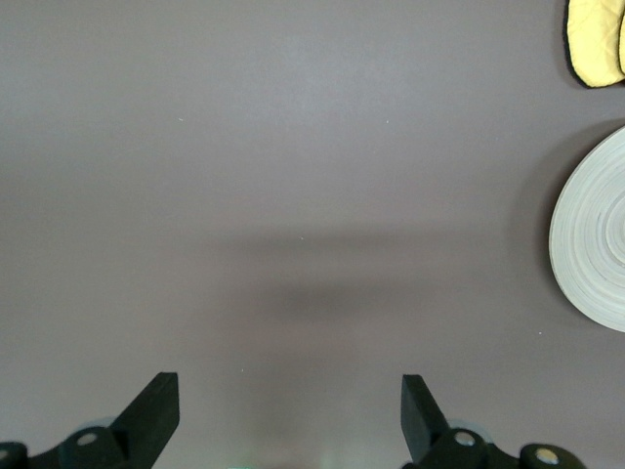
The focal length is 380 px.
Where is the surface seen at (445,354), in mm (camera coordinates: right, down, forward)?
(201, 178, 581)

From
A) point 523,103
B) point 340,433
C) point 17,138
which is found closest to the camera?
point 523,103

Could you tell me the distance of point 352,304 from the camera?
1.863ft

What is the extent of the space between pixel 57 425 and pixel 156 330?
0.272 metres

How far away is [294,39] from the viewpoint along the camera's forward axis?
1.586 feet

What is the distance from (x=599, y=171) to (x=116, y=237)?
667mm

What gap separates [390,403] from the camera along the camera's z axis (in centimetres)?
60.7

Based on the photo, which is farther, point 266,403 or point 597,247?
point 266,403

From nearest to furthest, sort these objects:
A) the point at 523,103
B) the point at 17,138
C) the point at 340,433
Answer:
the point at 523,103
the point at 17,138
the point at 340,433

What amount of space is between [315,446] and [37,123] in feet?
2.136

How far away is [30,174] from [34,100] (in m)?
0.104

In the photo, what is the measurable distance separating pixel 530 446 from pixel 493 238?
1.577 feet

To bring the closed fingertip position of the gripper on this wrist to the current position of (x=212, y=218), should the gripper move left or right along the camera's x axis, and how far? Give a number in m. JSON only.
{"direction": "left", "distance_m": 0.138}

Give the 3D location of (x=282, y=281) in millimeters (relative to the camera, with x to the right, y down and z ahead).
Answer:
(-49, 64, 563)

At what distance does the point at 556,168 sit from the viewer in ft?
1.666

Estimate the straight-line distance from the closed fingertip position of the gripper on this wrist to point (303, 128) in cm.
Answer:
40.5

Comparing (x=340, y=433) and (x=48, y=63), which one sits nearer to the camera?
(x=48, y=63)

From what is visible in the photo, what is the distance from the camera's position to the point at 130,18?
487 millimetres

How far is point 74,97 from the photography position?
0.514 m

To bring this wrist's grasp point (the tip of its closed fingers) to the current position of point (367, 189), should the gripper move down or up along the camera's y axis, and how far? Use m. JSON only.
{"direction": "up", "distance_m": 0.131}

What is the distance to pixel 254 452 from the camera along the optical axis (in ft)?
2.107

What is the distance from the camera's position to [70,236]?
563mm

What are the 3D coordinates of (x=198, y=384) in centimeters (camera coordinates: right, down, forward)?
(-19.0, 23.7, 61.3)

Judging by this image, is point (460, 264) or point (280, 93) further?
point (460, 264)

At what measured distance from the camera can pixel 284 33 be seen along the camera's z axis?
1.583 ft

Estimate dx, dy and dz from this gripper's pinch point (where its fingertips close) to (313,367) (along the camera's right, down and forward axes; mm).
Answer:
(8, 141, 432)

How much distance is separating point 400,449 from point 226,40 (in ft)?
2.221
